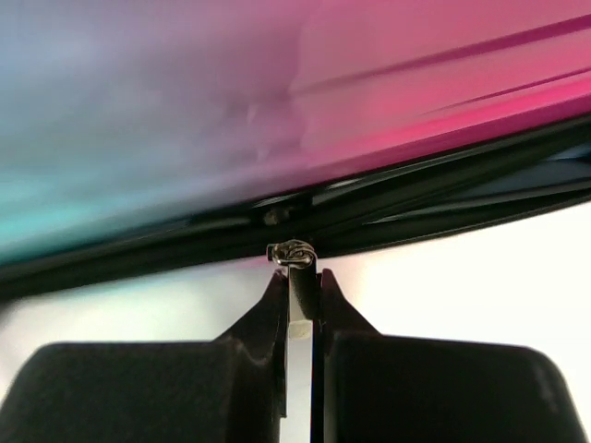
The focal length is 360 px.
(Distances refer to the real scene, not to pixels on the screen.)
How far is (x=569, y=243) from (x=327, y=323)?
8.37 inches

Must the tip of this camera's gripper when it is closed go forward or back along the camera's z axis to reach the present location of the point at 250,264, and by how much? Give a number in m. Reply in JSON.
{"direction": "forward", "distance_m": 0.100}

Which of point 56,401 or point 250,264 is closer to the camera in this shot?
point 56,401

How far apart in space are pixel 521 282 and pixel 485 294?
24 mm

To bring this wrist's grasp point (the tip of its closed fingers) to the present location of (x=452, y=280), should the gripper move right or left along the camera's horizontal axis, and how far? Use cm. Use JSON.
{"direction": "right", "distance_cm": 10.0}

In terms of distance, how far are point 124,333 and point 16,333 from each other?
8.3 centimetres

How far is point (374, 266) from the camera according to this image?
9.37 inches

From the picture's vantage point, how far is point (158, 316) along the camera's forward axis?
248 millimetres

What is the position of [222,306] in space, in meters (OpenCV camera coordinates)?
(-0.053, 0.056, 0.245)

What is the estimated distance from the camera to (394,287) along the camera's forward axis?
234mm

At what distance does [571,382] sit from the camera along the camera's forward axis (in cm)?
21.2

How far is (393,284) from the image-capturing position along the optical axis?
0.769ft

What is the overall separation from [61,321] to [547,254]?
13.02 inches

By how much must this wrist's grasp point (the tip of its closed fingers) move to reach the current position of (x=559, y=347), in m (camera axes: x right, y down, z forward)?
(0.158, 0.051, 0.068)

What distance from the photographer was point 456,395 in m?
0.031

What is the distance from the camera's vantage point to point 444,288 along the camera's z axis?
0.756 ft

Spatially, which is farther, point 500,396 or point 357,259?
point 357,259

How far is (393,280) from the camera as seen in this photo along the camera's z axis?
9.26 inches

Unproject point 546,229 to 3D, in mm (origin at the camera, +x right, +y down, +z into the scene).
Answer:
(158, 3, 230)

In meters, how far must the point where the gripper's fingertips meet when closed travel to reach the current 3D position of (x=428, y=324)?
0.121

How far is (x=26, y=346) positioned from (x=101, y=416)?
11.58 inches

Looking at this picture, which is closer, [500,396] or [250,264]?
[500,396]

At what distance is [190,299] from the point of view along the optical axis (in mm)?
248

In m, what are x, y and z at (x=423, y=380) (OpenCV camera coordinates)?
(0.011, 0.014, 0.032)
